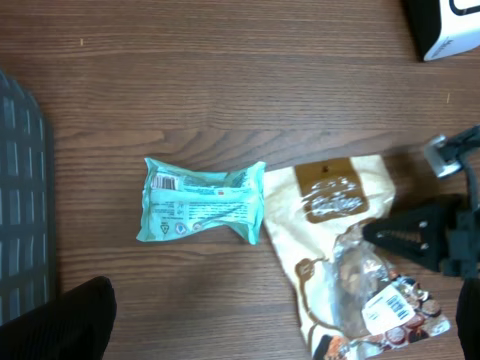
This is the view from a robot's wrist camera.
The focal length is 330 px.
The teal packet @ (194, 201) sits 24.0 centimetres from the gripper's fingertips.
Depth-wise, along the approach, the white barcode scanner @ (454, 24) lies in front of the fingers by 31.6 centimetres.
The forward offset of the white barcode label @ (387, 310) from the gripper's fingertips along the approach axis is 19.4 centimetres.
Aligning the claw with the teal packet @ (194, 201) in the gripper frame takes 8.6 centimetres left and 8.6 centimetres down.
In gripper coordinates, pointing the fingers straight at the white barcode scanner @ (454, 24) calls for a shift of 18.6 centimetres right and 7.1 centimetres up.
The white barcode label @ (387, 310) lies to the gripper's right.
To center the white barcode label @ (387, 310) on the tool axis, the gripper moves 12.0 centimetres right and 22.0 centimetres down.
